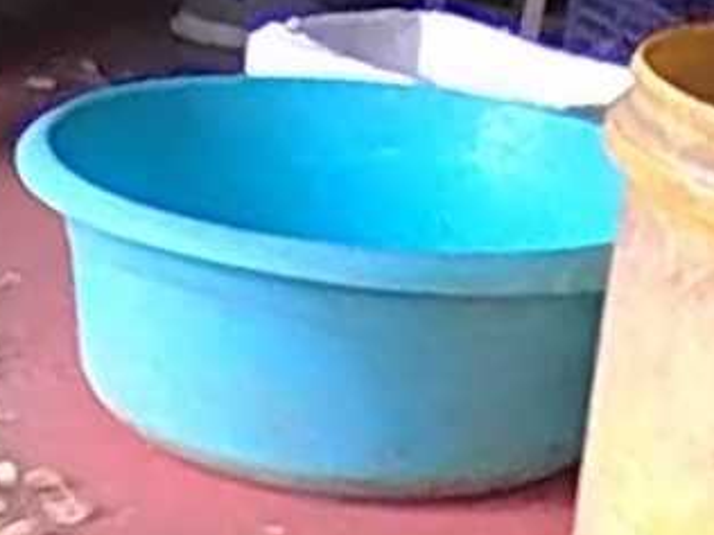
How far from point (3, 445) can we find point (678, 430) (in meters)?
0.39

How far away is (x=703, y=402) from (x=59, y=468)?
36.1 centimetres

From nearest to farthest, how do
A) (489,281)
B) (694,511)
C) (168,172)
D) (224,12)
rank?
(694,511), (489,281), (168,172), (224,12)

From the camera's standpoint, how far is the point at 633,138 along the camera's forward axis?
2.504 ft

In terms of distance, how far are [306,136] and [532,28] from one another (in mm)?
1013

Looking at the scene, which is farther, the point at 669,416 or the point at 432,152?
the point at 432,152

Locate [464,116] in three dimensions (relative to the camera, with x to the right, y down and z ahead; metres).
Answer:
(0.071, -0.101, 1.190)

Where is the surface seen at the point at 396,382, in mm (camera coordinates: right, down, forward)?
(20, 57, 897)

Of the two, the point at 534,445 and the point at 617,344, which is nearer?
the point at 617,344

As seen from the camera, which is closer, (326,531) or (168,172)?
(326,531)

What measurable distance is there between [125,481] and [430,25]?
74.0 centimetres

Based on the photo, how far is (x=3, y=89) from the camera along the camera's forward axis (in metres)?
1.78

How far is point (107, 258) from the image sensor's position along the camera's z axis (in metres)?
0.94

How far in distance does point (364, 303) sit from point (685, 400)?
179 mm

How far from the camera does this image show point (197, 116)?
1140 millimetres

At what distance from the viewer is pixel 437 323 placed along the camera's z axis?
881mm

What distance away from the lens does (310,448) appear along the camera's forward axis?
3.046ft

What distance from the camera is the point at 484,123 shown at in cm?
118.6

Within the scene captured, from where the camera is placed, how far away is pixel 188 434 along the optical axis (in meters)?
0.96

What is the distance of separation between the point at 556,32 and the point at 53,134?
1.14 m

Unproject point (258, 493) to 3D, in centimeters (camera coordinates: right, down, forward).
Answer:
(-5.2, 11.9, 94.2)

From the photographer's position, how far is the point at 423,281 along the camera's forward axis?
0.87 metres

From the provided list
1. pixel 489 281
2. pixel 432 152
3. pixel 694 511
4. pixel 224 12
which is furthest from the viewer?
pixel 224 12
